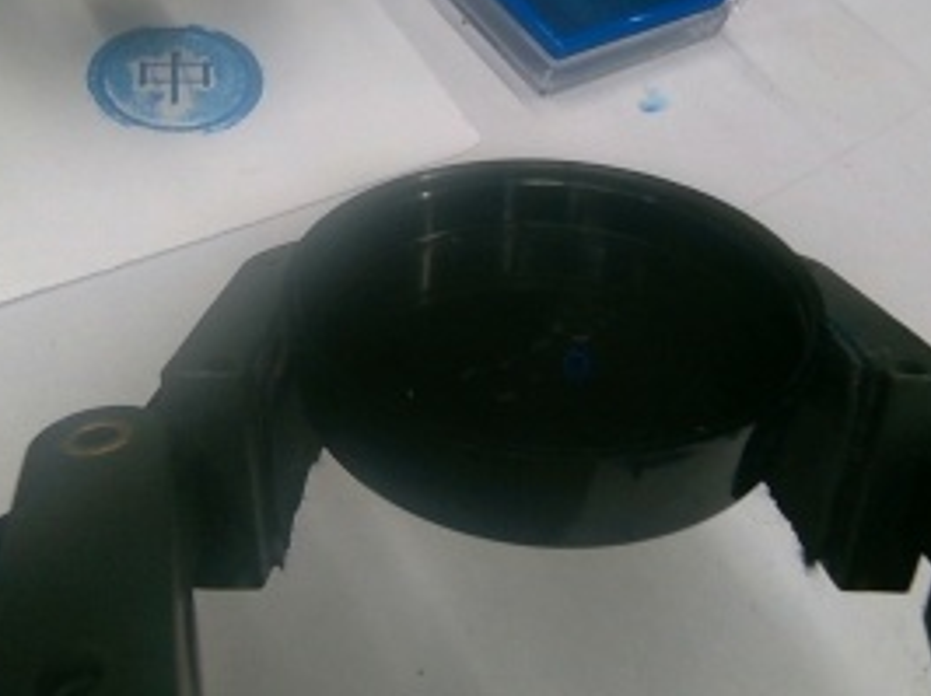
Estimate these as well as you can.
range to the round blue imprint at [173, 75] - 206 millimetres.
required jaw opening for the round blue imprint at [173, 75] - 44 millimetres.
